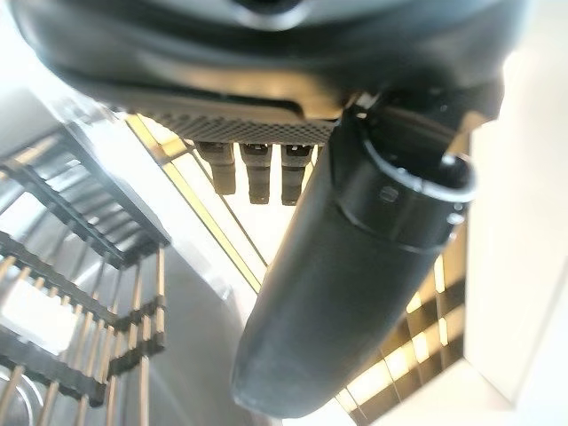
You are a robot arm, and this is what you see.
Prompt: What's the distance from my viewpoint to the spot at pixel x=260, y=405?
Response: 8.6 cm

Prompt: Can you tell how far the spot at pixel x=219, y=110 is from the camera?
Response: 6.1 cm

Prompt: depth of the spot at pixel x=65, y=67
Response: 5.0 cm

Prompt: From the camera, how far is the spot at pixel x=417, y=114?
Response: 5.5 cm

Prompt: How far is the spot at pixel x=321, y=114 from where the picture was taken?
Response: 6.3 cm

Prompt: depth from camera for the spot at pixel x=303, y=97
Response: 5.6 cm

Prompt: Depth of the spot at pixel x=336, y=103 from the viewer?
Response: 5.9 cm

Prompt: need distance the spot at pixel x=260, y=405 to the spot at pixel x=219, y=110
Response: 8.7 cm

